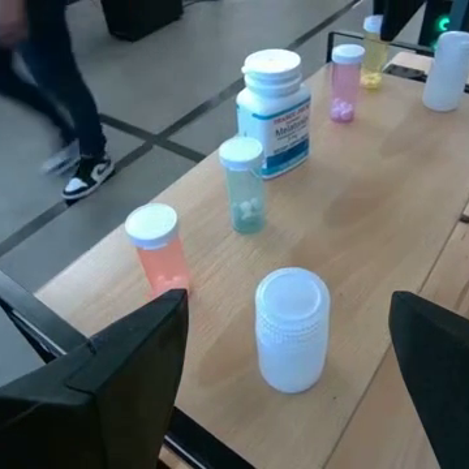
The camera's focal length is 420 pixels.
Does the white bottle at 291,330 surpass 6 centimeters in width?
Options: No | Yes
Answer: No
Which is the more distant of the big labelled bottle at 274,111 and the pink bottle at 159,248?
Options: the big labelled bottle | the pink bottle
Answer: the big labelled bottle
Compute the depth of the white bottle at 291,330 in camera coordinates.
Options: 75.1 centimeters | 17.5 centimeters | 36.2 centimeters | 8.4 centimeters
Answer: 17.5 centimeters
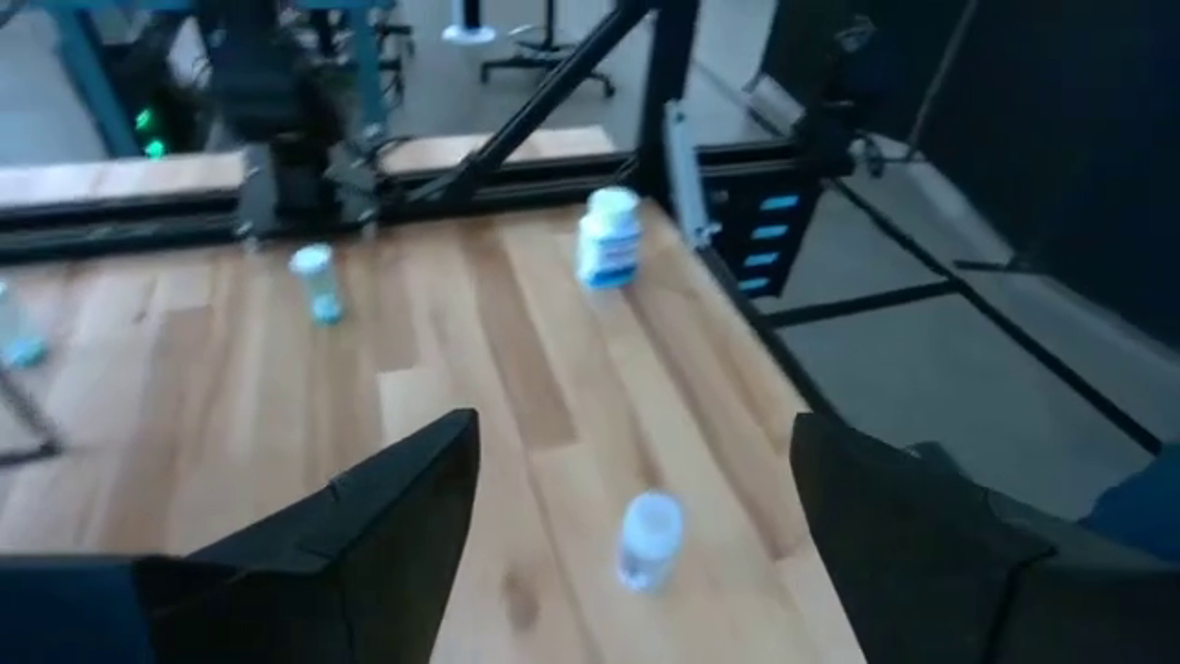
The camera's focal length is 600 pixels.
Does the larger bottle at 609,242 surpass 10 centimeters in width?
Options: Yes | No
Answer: No
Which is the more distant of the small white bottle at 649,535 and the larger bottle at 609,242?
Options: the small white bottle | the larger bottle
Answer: the larger bottle
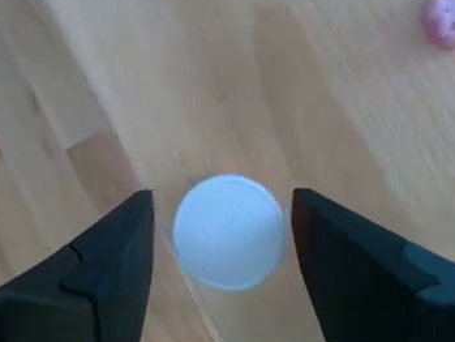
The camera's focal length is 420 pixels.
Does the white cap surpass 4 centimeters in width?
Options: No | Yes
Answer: No
